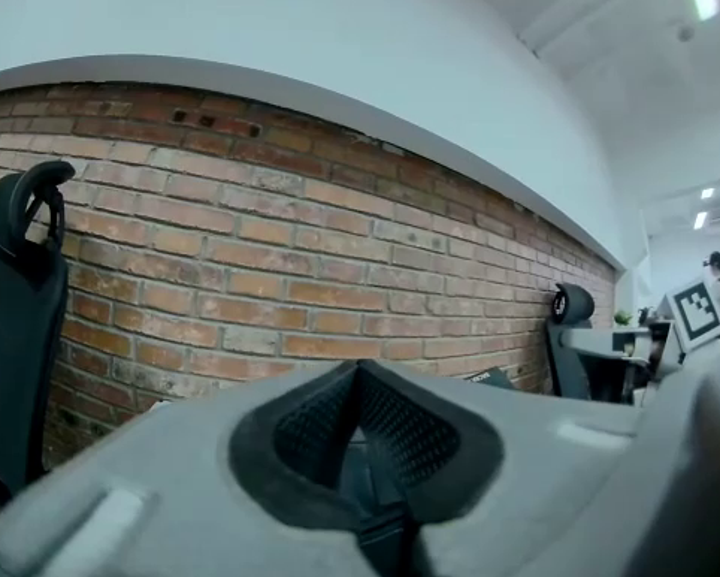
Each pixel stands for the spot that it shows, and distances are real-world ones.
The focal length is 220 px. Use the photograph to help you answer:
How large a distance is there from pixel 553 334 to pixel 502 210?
517mm

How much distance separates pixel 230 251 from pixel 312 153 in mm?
298

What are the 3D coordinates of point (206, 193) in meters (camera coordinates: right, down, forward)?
(-0.325, -0.191, 0.393)

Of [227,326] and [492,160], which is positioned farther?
[492,160]

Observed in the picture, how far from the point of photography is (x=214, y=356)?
413 millimetres

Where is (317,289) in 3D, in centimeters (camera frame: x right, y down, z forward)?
(-9.3, 0.3, 48.9)

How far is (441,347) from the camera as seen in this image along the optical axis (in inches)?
24.48

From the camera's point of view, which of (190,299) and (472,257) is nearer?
(190,299)

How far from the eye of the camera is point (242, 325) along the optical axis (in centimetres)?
43.3

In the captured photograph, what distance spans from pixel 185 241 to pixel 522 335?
43.42 inches

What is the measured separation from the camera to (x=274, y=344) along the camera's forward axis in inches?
18.04

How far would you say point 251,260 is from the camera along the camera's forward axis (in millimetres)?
436

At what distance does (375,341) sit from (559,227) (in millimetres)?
1048

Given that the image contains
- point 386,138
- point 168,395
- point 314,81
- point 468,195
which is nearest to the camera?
point 314,81

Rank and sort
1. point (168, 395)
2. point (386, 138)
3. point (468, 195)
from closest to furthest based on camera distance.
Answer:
point (168, 395), point (386, 138), point (468, 195)

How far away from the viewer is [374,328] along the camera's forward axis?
54.3cm

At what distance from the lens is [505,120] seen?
1.784ft

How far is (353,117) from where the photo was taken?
1.370 feet

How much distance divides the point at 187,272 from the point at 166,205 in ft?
0.496

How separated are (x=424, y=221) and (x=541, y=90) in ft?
3.811

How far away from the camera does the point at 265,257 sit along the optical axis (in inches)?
17.57

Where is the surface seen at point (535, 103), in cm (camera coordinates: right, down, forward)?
(81.7, -81.0, 65.9)
